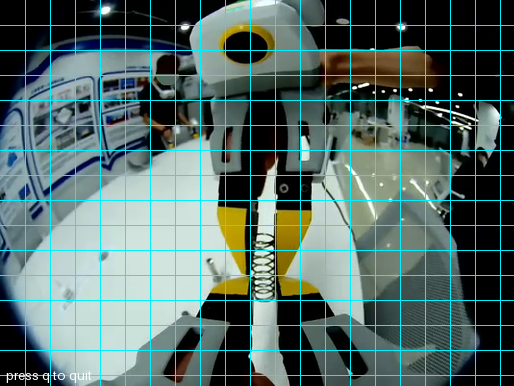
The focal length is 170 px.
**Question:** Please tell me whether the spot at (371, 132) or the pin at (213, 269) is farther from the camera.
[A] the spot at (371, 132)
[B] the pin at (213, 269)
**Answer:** [A]

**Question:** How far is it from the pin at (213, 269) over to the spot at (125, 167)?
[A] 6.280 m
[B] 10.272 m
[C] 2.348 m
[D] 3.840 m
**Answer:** [C]

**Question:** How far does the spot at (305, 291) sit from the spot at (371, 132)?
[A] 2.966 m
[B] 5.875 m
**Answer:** [B]

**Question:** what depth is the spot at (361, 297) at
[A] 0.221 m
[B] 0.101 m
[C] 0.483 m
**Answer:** [A]

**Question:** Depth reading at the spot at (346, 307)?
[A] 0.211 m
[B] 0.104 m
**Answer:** [A]

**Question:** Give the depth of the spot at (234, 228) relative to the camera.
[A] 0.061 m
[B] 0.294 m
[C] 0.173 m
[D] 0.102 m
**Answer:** [D]

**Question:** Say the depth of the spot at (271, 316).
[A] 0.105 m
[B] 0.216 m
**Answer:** [B]

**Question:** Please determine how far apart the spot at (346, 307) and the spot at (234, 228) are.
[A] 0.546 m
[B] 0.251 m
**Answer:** [B]

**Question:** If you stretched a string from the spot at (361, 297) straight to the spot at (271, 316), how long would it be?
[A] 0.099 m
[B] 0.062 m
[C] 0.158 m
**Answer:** [C]

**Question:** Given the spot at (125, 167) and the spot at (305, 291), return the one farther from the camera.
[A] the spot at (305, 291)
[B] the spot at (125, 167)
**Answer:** [B]

